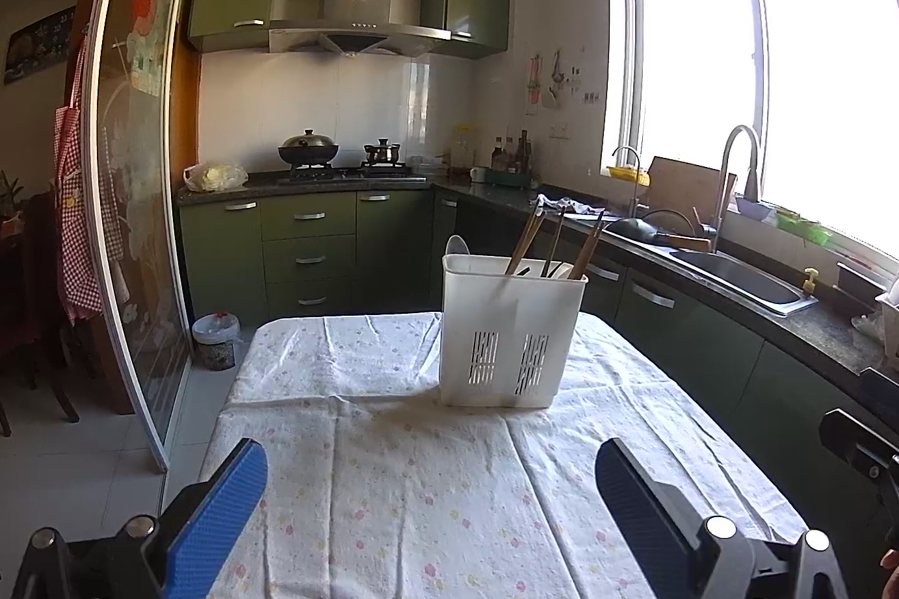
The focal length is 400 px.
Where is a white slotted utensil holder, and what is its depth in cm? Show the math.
Pixel: (509, 338)
Endpoints: (441, 329), (572, 333)
Apparent span = √((572 − 441)² + (333 − 329)²) = 131 px
Actual span ≈ 13.6 cm
Distance from the camera = focal length × actual span ÷ apparent span = 400 × 13.6 ÷ 131 = 41.5 cm
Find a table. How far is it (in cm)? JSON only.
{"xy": [426, 523], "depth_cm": 29.7}
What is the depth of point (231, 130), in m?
1.891
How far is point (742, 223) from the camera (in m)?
0.988
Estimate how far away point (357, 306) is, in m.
2.117
